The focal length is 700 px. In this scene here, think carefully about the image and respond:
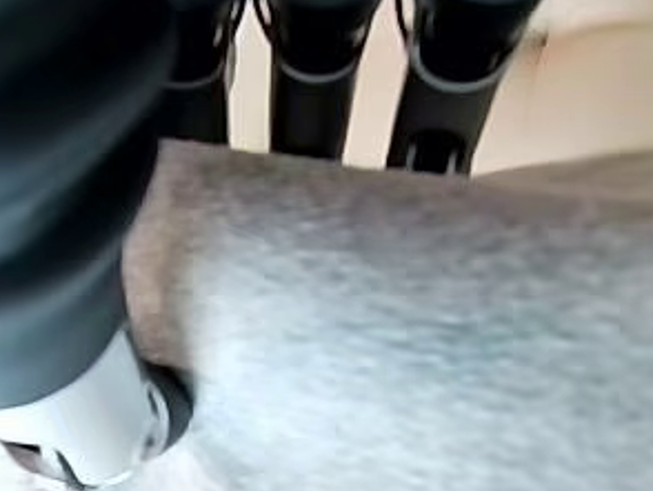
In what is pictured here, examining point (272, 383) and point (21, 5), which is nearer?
point (21, 5)

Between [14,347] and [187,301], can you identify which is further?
[187,301]

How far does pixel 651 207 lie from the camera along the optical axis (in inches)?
4.36

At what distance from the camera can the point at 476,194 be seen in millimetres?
111

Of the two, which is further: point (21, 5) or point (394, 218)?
point (394, 218)

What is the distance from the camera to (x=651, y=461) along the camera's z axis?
10.9 centimetres

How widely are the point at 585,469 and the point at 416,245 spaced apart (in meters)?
0.040

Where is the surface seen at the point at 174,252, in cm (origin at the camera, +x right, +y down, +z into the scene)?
(-2.5, 0.1, 11.4)

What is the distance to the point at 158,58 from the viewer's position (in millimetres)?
67

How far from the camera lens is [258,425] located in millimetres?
113

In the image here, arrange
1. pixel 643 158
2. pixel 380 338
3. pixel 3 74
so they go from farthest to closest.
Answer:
pixel 643 158 → pixel 380 338 → pixel 3 74

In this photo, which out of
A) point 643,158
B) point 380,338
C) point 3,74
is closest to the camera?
point 3,74

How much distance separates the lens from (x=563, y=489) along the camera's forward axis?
0.109 meters

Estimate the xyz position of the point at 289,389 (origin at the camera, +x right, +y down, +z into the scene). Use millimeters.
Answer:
(-5, 23, 112)

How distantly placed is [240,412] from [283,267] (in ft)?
0.082

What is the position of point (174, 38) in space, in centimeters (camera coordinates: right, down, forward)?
(-1.5, -2.0, 7.0)

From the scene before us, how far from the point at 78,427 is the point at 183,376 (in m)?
0.026

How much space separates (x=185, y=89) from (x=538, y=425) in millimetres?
74

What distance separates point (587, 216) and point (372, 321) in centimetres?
3.2

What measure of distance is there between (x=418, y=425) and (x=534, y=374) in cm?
1.7

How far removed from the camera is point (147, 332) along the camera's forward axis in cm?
11.6

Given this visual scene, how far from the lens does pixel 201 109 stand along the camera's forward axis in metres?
0.121

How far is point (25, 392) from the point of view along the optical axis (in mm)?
79
